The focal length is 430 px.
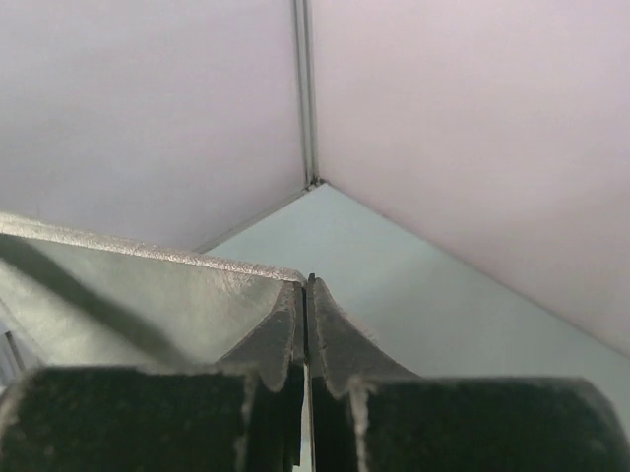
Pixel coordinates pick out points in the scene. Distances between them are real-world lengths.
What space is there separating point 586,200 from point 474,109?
0.739 ft

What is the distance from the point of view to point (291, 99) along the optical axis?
1012 millimetres

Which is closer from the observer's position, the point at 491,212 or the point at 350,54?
the point at 491,212

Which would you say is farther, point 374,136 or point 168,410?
point 374,136

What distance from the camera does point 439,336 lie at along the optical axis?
761mm

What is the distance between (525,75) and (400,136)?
0.28 metres

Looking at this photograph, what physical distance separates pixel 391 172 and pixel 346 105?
179 mm

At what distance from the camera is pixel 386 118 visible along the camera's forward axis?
874mm

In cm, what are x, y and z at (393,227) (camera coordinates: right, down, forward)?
(18.1, -2.0, 98.6)

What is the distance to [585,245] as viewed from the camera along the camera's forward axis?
0.68 meters

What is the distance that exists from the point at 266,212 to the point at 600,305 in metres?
0.74

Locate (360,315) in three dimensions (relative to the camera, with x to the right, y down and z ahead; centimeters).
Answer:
(8.6, 15.0, 80.5)

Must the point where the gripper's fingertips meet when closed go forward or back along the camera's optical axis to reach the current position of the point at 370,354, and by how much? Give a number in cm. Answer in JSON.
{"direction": "back", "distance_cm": 6.7}

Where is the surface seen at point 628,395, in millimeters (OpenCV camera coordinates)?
(493, 251, 663)

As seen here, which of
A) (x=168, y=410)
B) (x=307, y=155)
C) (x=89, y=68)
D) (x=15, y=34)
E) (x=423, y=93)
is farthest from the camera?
(x=307, y=155)

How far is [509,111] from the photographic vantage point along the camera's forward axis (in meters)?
0.67

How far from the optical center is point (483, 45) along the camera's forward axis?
65.4 cm

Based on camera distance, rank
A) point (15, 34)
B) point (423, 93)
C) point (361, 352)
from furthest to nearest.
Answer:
1. point (423, 93)
2. point (15, 34)
3. point (361, 352)

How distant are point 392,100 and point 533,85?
0.910ft

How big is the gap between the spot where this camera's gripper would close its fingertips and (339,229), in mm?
844

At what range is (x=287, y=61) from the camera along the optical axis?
952 millimetres

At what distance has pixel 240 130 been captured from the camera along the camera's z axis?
3.149ft

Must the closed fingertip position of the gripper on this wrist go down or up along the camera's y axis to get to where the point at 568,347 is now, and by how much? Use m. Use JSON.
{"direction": "down", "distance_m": 0.176}

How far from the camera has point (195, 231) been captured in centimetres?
101.4

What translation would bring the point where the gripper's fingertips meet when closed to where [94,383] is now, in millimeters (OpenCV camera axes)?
(-14, -6, -117)

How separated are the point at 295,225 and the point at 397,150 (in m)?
0.29

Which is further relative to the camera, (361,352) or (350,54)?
(350,54)
